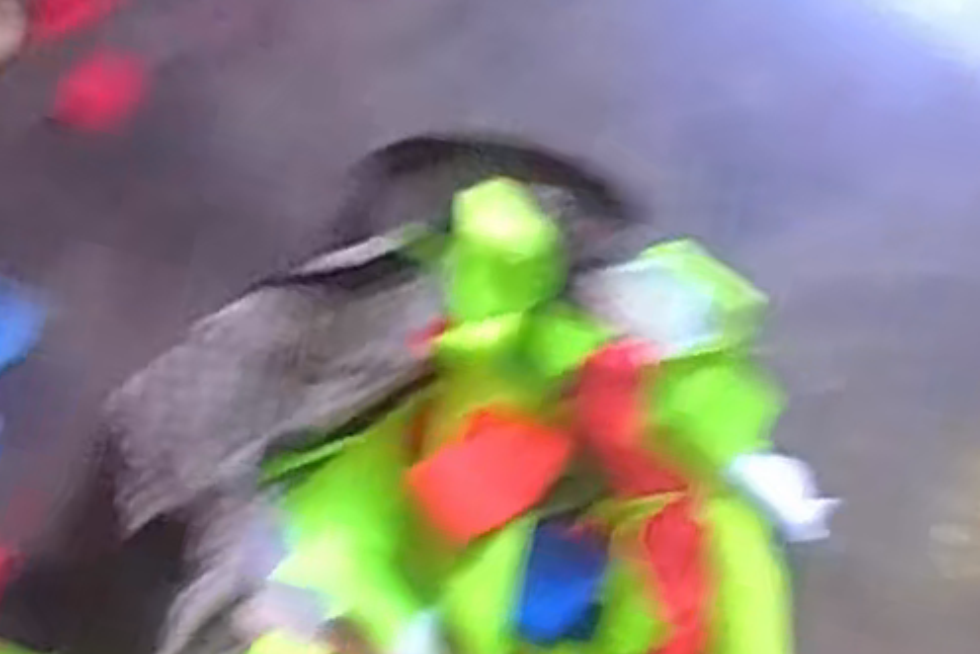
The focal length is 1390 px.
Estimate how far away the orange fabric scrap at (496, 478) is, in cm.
93.2
